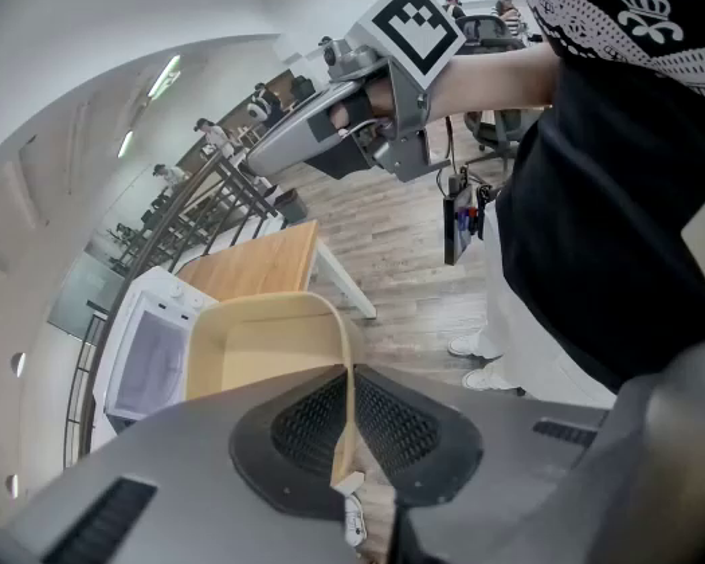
line length point (x=210, y=105) to point (x=398, y=317) (cm) ... 529.6
sensor-to-container at (x=263, y=343) distance (cm) ... 16.9
